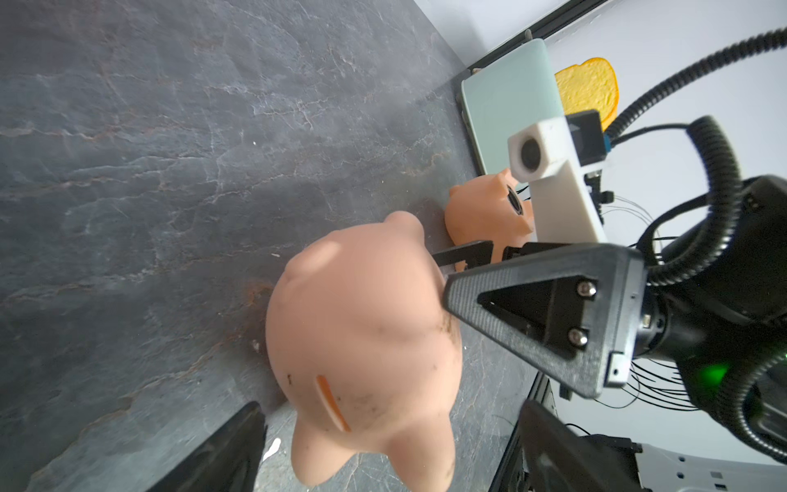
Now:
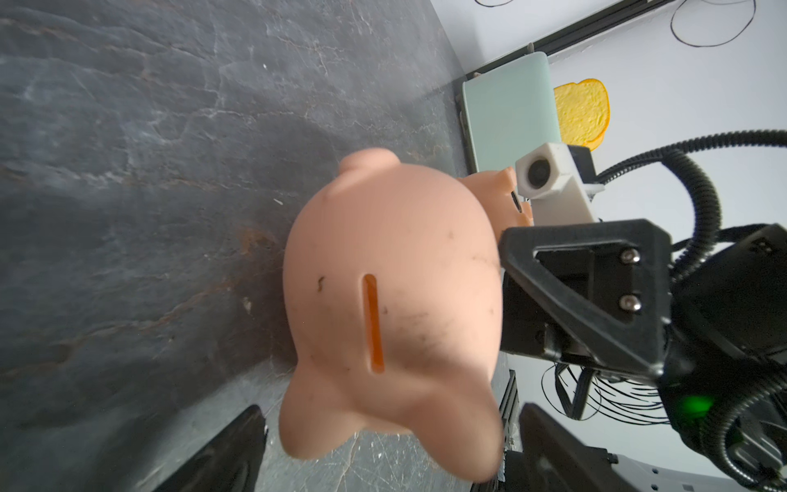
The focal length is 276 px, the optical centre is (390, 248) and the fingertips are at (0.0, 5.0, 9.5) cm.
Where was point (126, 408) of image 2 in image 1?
[172, 436]
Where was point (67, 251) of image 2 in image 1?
[123, 332]
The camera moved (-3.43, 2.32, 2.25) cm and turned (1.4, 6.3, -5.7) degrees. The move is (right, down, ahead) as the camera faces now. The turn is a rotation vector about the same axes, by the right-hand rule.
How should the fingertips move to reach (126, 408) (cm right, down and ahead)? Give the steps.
Match in image 1: (172, 436)
Lens distortion: small
Corrected for the turn = (172, 436) rotated by (-1.4, -6.3, 5.7) degrees = (92, 440)
Parallax in x = 92 − 126 = -34 px
Pixels from centre = 92 − 390 = -298 px
Depth = (focal length × move right − pixels from centre × move ahead) / parallax = (276 × (-3.43) − (-298) × 2.25) / (-34) = (-946.68 − (-670.5)) / (-34) = -276.18 / (-34) = 8.1 cm
Right of the camera ≈ -7.9 cm
Down from the camera ≈ 4.4 cm
From the fingertips = (right, down, depth) − fingertips = (-7.9, 4.4, 8.1) − (0.0, 5.0, 9.5) = (-7.9, -0.6, -1.4) cm
Would the fingertips close on that exact spot? no
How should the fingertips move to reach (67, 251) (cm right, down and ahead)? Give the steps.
Match in image 1: (123, 332)
Lens distortion: small, but non-square pixels can throw off triangulation
Depth ≈ 8.0 cm
Right of the camera = (x − centre x) × depth / focal length = (67 − 390) × 8.0 / 276 = -9.4 cm
Down from the camera = (y − centre y) × depth / focal length = (251 − 248) × 8.0 / 276 = 0.1 cm
From the fingertips = (right, down, depth) − fingertips = (-9.4, 0.1, 8.0) − (0.0, 5.0, 9.5) = (-9.4, -4.9, -1.5) cm
Would the fingertips close on that exact spot? no
